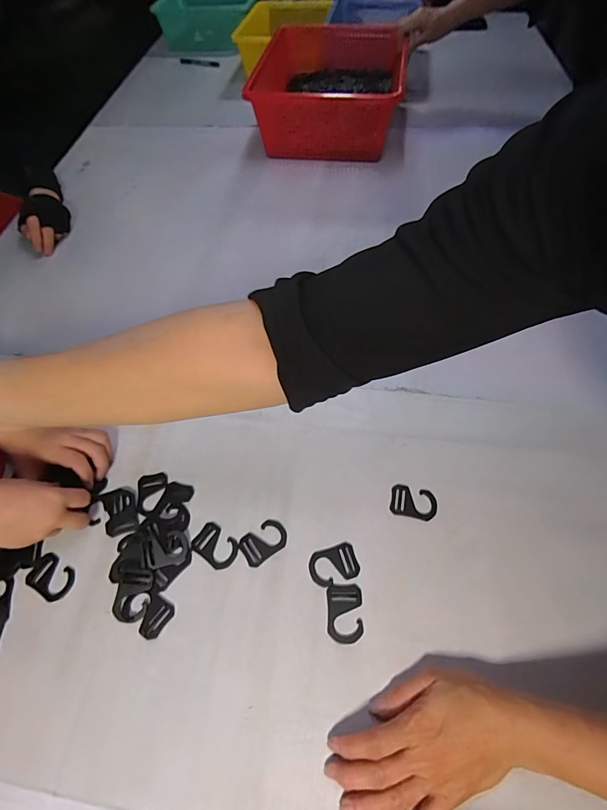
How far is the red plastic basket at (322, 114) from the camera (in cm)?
85.4
